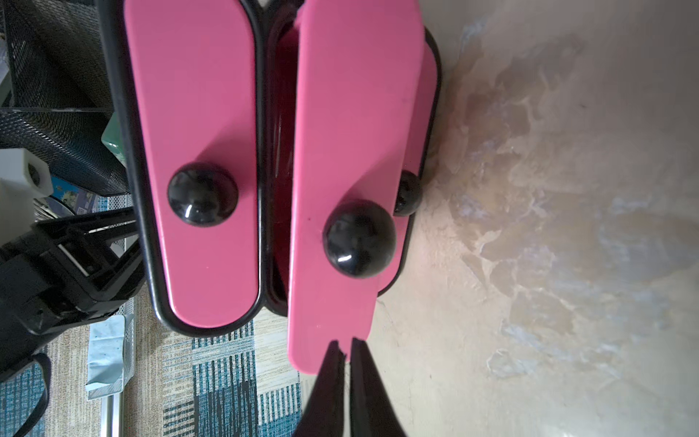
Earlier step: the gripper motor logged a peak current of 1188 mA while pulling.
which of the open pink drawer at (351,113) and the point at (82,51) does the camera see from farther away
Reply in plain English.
When the open pink drawer at (351,113) and the point at (82,51) are compared by camera distance, the farther is the point at (82,51).
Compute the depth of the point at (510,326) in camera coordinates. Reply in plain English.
The range from the camera to the point at (510,326) is 14.1 cm.
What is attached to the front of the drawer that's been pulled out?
A round knob
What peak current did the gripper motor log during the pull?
It logged a peak current of 1188 mA.
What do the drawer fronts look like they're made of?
They look like they're made of smooth, glossy plastic.
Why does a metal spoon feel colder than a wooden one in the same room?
Metal conducts heat away from your hand faster than wood does.
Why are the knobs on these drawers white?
They aren't white; they're black.
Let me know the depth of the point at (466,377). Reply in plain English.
The distance from the camera to the point at (466,377) comes out to 17.0 cm.
